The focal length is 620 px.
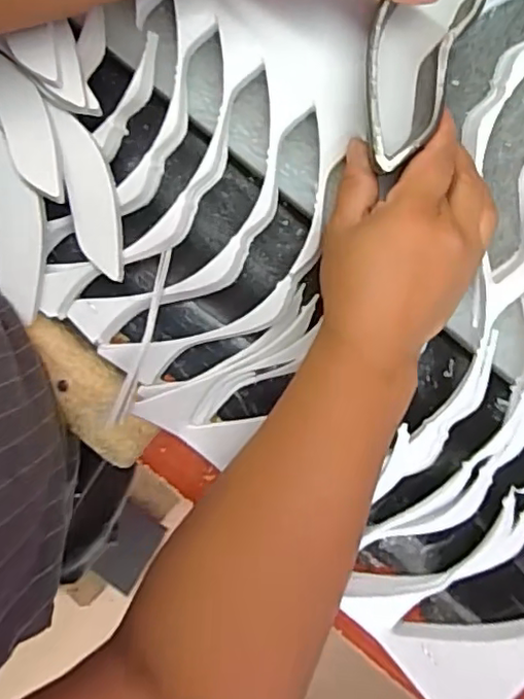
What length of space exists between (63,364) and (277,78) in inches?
8.74

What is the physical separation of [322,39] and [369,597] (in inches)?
13.45

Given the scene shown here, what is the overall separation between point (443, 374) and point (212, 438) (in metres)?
0.158

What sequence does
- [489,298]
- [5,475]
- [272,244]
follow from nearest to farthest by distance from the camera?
1. [5,475]
2. [489,298]
3. [272,244]

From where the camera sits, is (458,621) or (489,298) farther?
(458,621)

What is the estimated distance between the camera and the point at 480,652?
0.425 m

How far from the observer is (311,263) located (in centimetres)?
38.8

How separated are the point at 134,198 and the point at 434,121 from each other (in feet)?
0.620

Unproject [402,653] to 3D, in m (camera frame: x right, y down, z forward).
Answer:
(0.081, 0.170, 0.431)

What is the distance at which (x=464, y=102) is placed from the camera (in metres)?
0.375

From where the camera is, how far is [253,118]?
1.236 feet

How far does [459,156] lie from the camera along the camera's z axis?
1.128 ft

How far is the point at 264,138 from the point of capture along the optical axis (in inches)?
14.89

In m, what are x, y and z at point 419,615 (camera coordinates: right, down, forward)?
(0.095, 0.154, 0.443)

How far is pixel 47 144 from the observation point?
371 millimetres

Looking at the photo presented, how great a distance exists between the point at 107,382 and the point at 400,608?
223 millimetres

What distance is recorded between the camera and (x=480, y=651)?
0.425m

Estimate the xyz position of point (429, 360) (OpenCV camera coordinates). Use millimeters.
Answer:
(111, 0, 436)

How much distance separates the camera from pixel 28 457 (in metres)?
0.267

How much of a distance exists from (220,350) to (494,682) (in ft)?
0.802

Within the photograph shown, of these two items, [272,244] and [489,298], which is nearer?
[489,298]

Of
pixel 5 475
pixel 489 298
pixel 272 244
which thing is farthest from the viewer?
pixel 272 244
